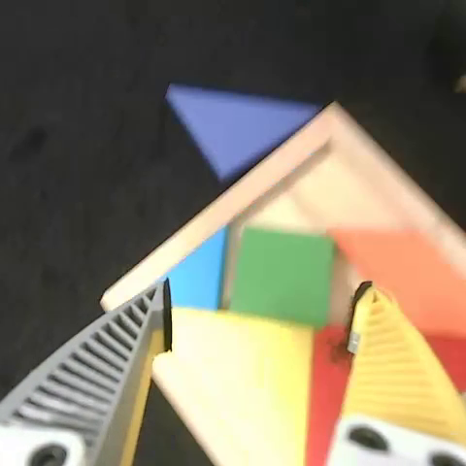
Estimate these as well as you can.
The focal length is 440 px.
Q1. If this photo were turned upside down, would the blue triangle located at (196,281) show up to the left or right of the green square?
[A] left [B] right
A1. B

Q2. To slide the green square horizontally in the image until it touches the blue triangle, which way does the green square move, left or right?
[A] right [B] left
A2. B

